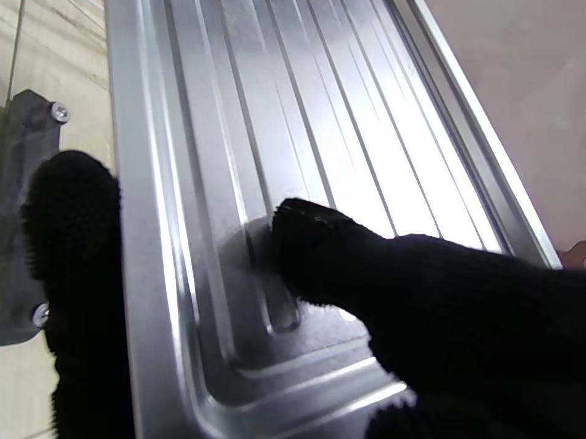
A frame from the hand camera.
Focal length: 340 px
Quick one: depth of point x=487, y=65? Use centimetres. 52
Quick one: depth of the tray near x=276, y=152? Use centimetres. 13
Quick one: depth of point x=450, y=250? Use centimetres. 7
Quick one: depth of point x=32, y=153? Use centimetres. 17
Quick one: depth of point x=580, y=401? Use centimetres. 5
